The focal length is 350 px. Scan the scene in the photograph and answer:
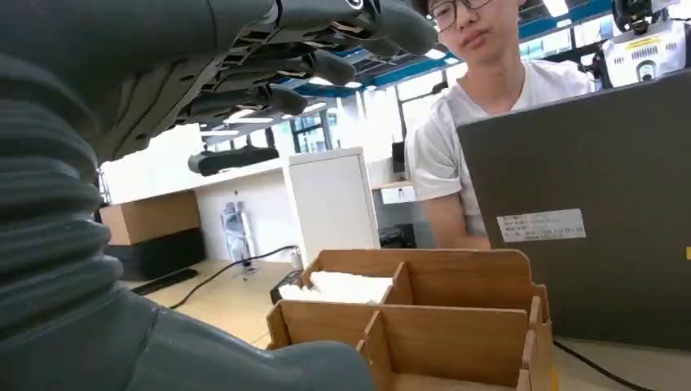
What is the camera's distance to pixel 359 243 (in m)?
0.679

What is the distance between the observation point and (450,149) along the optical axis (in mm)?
621

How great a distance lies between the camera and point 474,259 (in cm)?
24.8

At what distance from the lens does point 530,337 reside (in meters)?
0.185

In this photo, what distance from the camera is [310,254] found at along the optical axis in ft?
1.945

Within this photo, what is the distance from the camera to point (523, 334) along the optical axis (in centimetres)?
20.3

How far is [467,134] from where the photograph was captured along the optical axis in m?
0.282
